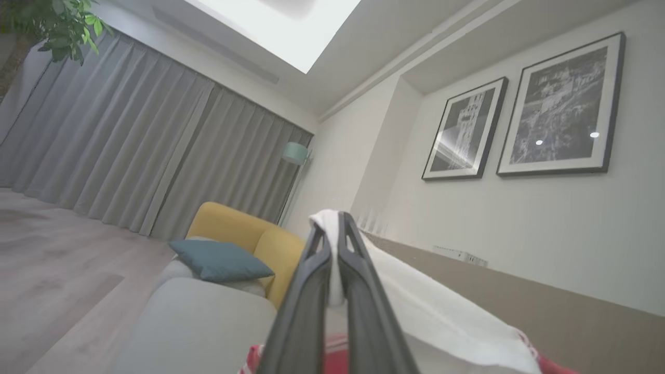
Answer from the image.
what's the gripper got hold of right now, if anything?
a piece of white fabric
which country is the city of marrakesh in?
marrakesh is in morocco.
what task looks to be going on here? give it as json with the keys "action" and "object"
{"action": "lifting or handling", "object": "white and red cloth"}
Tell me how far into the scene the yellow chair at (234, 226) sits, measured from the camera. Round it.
About 2.5 m
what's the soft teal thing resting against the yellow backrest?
a cushion
